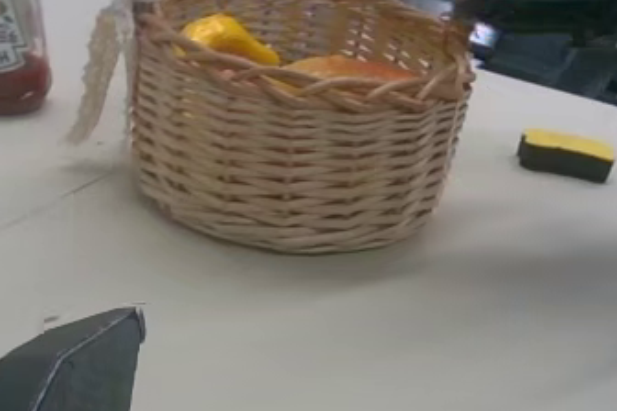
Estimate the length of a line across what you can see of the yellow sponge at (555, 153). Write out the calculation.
True size ≈ 7.3 cm
Edge pixels: (518, 146), (612, 164)
Apparent size = √((612 - 518)² + (164 - 146)²) = 96 px
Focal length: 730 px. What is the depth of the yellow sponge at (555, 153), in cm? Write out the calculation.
Depth = focal length × true size / apparent size = 730 × 7.3 / 96 = 55.5 cm
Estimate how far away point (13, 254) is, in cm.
34.4
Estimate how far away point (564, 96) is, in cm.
70.2
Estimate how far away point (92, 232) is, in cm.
36.5
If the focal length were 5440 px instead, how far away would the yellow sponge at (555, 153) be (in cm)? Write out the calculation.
Depth = focal length × true size / apparent size = 5440 × 7.3 / 96 = 413.7 cm
